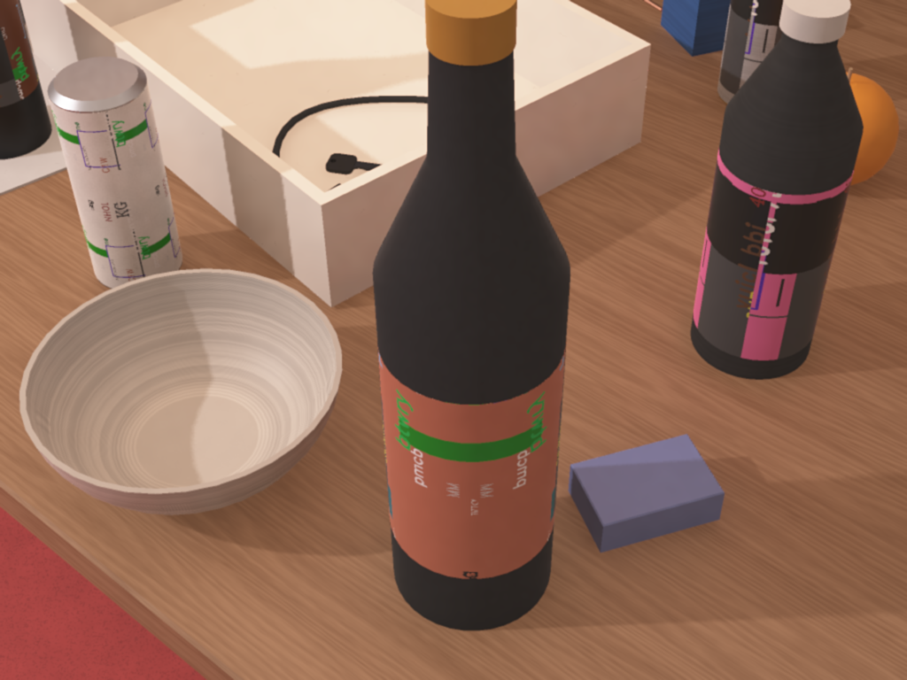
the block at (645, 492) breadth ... 0.05m
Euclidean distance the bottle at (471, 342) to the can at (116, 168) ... 0.32m
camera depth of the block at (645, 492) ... 0.63m
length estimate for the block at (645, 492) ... 0.07m
